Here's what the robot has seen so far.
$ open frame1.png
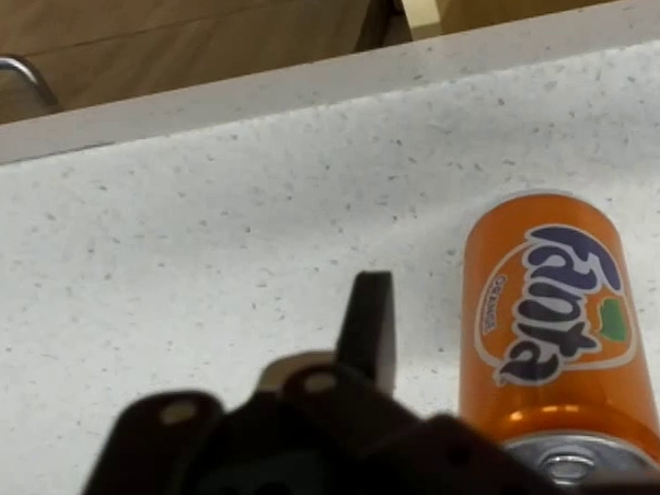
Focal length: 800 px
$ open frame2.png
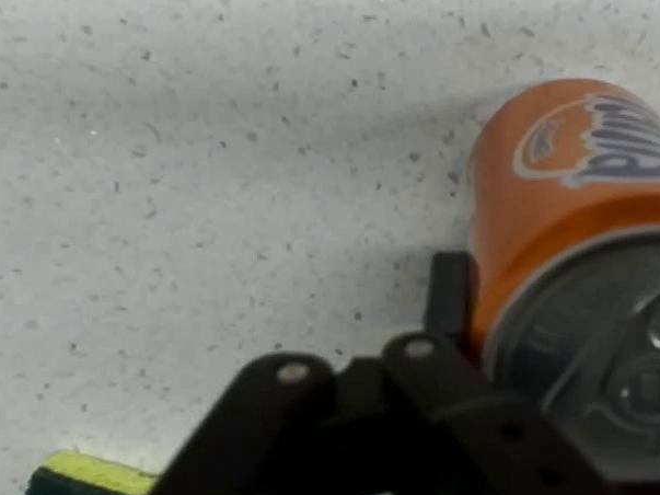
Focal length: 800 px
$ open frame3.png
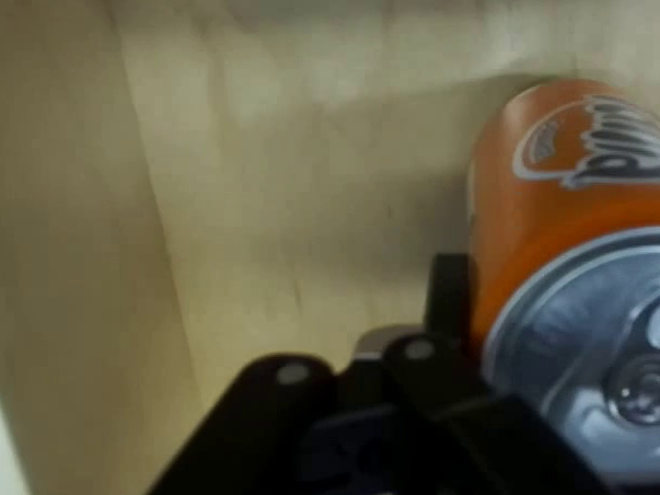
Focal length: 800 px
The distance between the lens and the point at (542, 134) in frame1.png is 0.25 meters.
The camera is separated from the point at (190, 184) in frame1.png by 0.29 meters.
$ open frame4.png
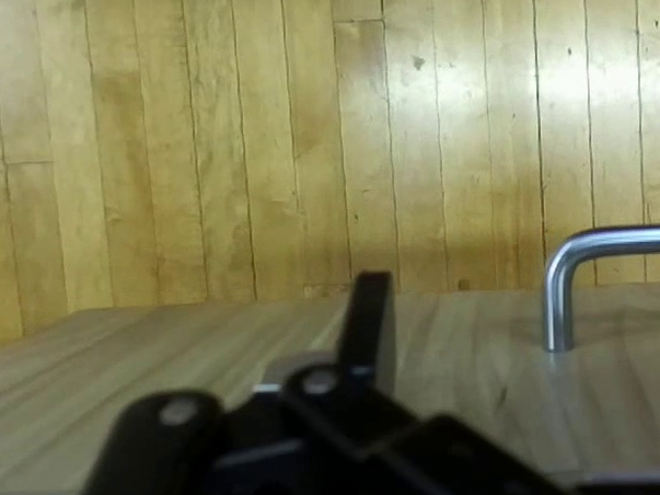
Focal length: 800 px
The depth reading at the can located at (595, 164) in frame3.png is 0.14 meters.
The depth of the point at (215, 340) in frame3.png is 0.28 meters.
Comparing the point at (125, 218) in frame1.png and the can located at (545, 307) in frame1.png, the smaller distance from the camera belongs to the can located at (545, 307) in frame1.png.
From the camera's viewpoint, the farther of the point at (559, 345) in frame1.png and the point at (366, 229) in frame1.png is the point at (366, 229) in frame1.png.
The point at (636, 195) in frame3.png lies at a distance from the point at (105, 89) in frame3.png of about 0.15 meters.
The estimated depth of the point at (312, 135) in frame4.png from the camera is 0.95 meters.
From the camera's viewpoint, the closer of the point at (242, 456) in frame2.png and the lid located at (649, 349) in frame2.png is the point at (242, 456) in frame2.png.
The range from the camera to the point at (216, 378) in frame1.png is 0.36 meters.
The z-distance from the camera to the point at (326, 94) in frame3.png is 0.23 meters.
